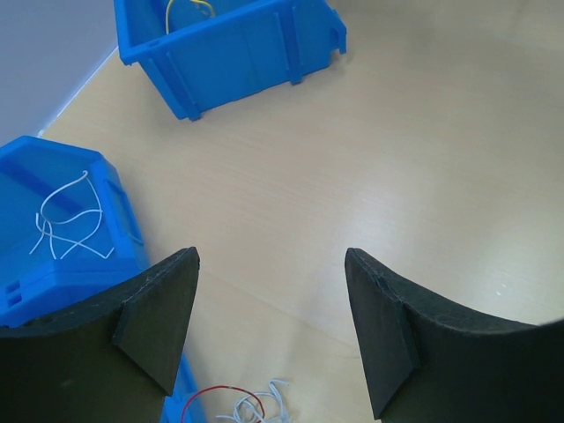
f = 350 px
Q1. State the lateral offset of the larger blue two-part bin near (259, 44) with respect to the gripper tips. Round it.
A1. The side-to-side move that centers the gripper on the larger blue two-part bin near (259, 44) is 2 cm left.

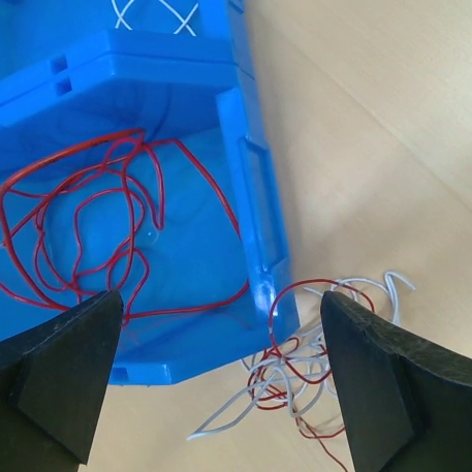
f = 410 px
Q2. State the lateral offset of the larger blue two-part bin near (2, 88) with respect to the gripper tips. Round it.
A2. The side-to-side move that centers the gripper on the larger blue two-part bin is 11 cm left.

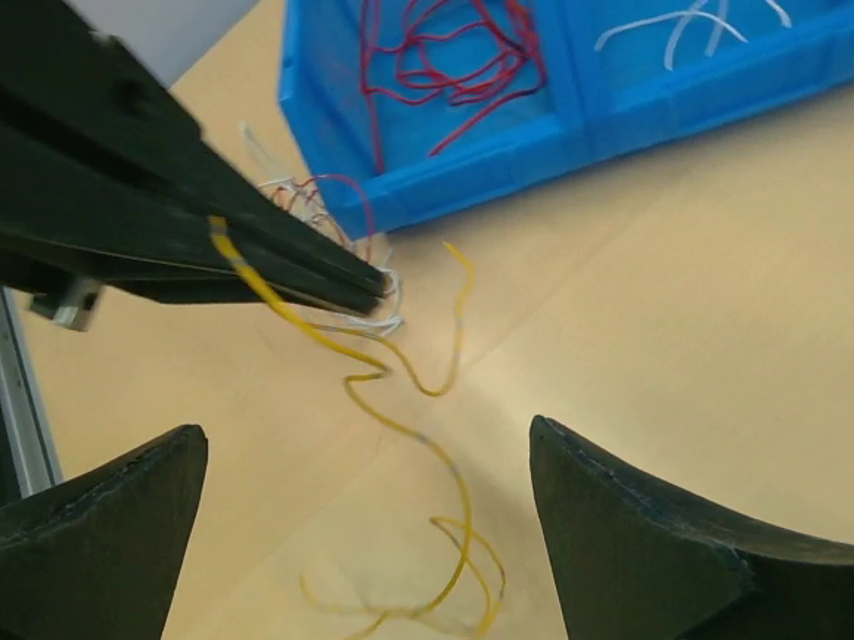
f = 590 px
Q3. State the lateral offset of the larger blue two-part bin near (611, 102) with respect to the gripper tips. Round it.
A3. The side-to-side move that centers the gripper on the larger blue two-part bin is 12 cm right.

